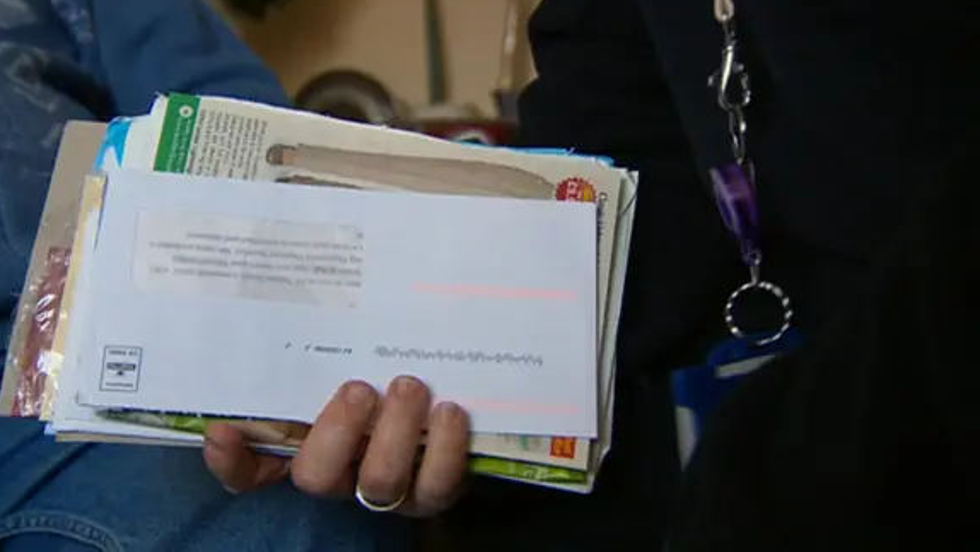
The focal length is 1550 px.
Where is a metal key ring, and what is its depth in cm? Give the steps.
Position in the image: (770, 291)
Opposite edges: (726, 308), (793, 313)
Size in pixels = √((793 − 726)² + (313 − 308)²) = 67 px
Physical size ≈ 3.3 cm
Distance = focal length × physical size ÷ size in pixels = 1550 × 3.3 ÷ 67 = 76.3 cm
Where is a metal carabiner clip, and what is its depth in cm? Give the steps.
Position in the image: (731, 79)
Opposite edges: (728, 29), (733, 111)
Size in pixels = √((733 − 728)² + (111 − 29)²) = 82 px
Physical size ≈ 3.8 cm
Distance = focal length × physical size ÷ size in pixels = 1550 × 3.8 ÷ 82 = 71.8 cm
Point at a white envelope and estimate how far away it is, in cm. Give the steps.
Position in the image: (338, 303)
Opposite edges: (87, 293), (595, 313)
Size in pixels = √((595 − 87)² + (313 − 293)²) = 508 px
Physical size ≈ 23.5 cm
Distance = focal length × physical size ÷ size in pixels = 1550 × 23.5 ÷ 508 = 71.7 cm
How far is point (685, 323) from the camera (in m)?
0.81
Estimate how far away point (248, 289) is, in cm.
71.1
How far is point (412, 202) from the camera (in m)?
0.71
